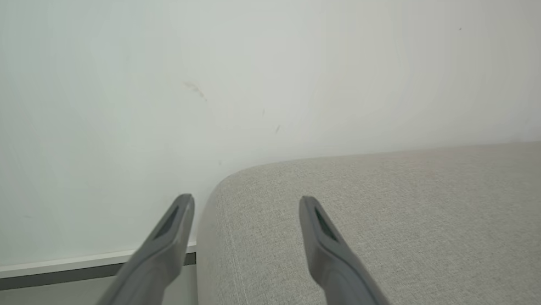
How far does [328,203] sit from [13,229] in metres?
0.623

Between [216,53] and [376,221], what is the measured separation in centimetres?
37.0

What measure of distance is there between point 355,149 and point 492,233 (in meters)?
0.388

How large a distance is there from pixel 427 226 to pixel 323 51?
0.370m

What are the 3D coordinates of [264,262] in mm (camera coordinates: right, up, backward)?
(-7, -108, -252)

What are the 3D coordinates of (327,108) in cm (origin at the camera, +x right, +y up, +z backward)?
(11.5, 9.0, -58.0)

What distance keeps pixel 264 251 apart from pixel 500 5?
69.9 centimetres

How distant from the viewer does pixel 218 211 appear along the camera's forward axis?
0.355 meters

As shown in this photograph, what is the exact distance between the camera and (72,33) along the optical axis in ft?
1.301

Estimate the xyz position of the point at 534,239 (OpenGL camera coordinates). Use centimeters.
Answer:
(25.8, -8.4, -25.9)

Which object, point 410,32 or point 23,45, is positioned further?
point 410,32

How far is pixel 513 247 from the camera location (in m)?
0.249

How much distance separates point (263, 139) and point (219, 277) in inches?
13.38

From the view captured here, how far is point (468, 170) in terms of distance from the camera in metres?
0.391

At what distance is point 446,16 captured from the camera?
1.854 ft

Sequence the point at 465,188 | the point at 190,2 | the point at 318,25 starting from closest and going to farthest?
1. the point at 465,188
2. the point at 190,2
3. the point at 318,25

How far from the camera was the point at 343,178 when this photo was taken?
371 mm

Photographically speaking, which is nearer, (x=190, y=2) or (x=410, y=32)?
(x=190, y=2)

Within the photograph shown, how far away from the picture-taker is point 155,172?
1.712 feet

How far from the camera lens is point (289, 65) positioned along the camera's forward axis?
20.49 inches

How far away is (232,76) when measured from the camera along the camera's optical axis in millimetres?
496

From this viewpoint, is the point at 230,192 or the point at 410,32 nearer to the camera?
the point at 230,192

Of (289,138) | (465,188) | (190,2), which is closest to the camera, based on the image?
(465,188)
